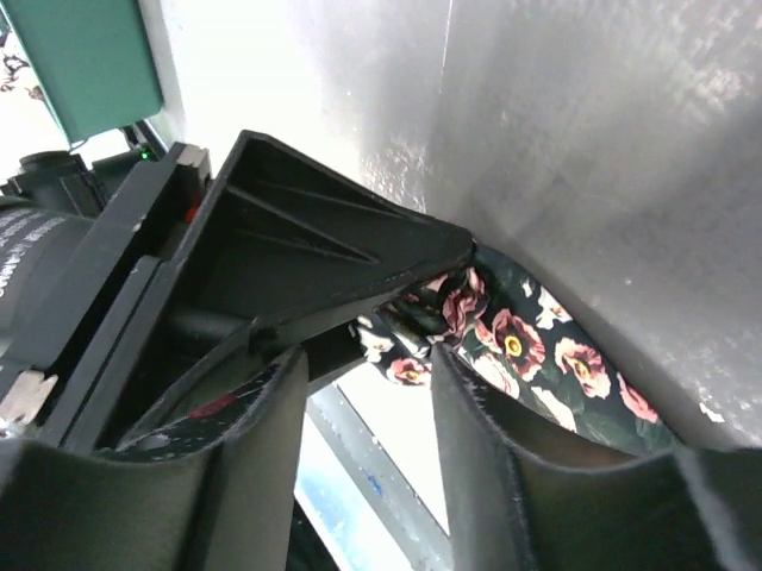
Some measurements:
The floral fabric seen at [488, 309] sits 1.6 inches from the gripper's fingertips.
